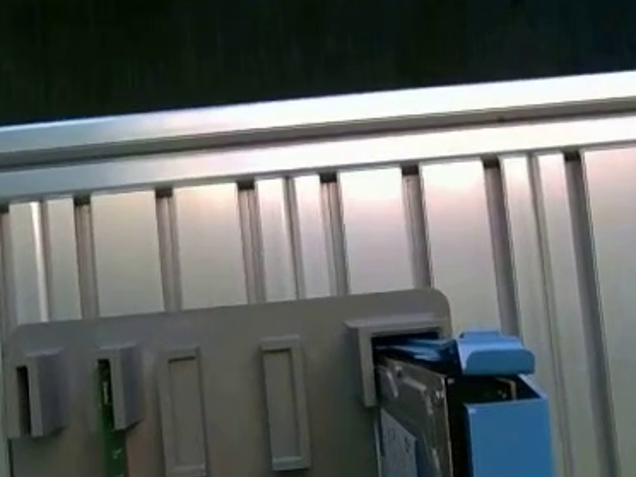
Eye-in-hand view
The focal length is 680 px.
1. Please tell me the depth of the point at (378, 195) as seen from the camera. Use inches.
Around 13.0 in.
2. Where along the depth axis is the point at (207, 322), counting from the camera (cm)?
Around 31.2 cm.
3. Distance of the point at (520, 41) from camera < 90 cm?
No.
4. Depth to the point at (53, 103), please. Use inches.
Around 46.7 in.
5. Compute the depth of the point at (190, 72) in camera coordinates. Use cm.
Around 119.6 cm.
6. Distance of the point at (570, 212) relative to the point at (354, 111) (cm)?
Around 11.6 cm.
